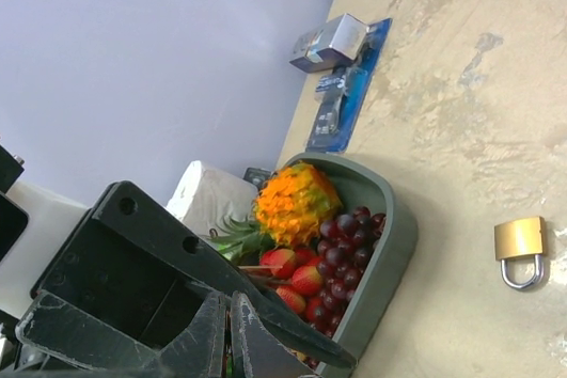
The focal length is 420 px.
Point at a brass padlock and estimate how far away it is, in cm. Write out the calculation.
Pixel: (520, 239)
Opposite edges: (519, 219), (521, 290)
Size in the image = sqrt((521 - 519)**2 + (290 - 219)**2) = 71 px
Actual size ~ 5.8 cm
Depth = focal length * actual size / size in the image = 420 * 5.8 / 71 = 34.3 cm
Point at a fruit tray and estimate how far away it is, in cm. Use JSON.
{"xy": [347, 171], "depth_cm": 49.7}
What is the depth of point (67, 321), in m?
0.163
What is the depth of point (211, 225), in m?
0.621
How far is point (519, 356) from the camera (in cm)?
32.7
